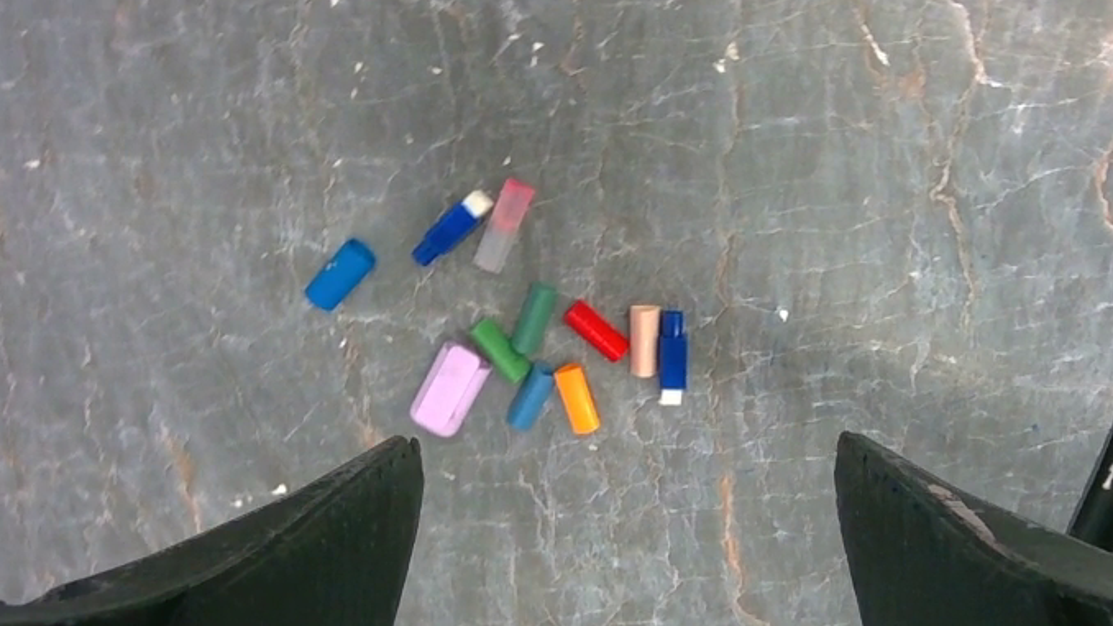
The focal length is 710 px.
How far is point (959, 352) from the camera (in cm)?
31.5
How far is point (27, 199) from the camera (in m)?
0.312
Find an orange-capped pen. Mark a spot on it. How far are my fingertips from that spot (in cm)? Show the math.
Where the fingertips would meet: at (625, 451), depth: about 14.9 cm
Orange-capped pen: at (573, 388), depth: about 31.5 cm
Forward = object depth - fingertip depth = 31.5 - 14.9 = 16.6 cm
Right of the fingertips: about -2.5 cm
Down from the fingertips: about -0.7 cm
Straight-line distance = sqrt(forward^2 + right^2 + down^2) = sqrt(16.6^2 + (-2.5)^2 + (-0.7)^2) = 16.8 cm
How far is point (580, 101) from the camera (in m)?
0.292
